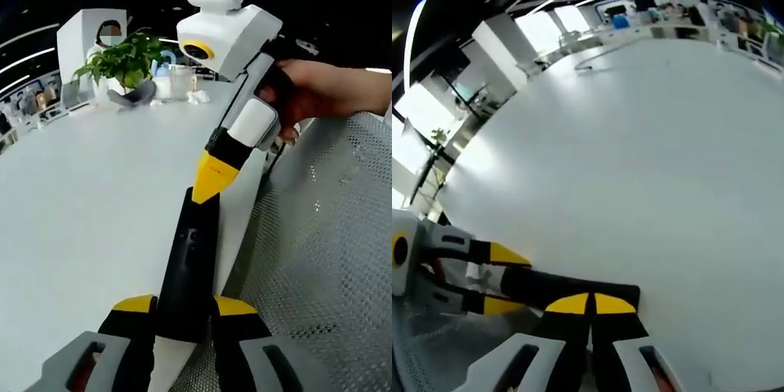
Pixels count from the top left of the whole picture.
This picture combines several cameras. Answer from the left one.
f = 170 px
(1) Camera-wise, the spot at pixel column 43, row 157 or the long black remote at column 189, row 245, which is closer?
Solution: the long black remote at column 189, row 245
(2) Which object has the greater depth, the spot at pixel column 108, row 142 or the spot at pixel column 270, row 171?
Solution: the spot at pixel column 108, row 142
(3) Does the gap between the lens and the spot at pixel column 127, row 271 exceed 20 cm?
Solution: no
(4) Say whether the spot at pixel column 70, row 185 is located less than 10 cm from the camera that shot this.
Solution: no
